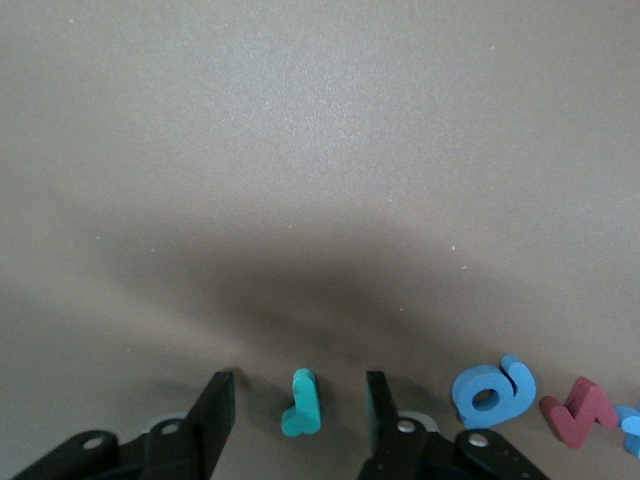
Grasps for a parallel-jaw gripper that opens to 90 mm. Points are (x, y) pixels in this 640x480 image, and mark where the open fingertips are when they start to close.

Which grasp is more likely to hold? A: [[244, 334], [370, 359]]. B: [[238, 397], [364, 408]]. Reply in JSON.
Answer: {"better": "B", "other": "misses"}

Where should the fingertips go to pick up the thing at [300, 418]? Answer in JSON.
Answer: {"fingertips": [[253, 401], [344, 396]]}

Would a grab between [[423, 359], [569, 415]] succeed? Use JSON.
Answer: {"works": false, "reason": "blocked"}

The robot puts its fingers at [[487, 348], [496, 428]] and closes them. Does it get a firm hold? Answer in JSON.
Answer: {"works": true}

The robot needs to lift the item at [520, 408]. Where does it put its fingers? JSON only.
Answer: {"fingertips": [[478, 342], [501, 437]]}

